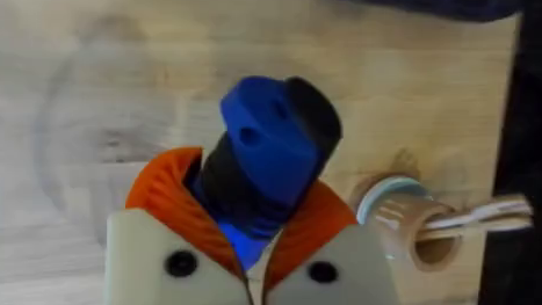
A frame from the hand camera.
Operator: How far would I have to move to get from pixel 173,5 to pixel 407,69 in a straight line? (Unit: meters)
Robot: The real-world distance between pixel 173,5 and pixel 407,69 is approximately 0.22 meters.
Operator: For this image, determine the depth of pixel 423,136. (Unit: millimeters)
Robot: From where the picture was taken, pixel 423,136 is about 418 millimeters away.
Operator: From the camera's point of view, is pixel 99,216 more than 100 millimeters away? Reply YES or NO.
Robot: YES
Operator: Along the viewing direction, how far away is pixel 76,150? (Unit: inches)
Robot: The camera sees pixel 76,150 at a depth of 13 inches.
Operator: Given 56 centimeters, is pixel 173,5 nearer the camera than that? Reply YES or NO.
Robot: YES
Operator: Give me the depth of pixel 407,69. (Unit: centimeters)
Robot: Pixel 407,69 sits 40 centimeters from the camera.
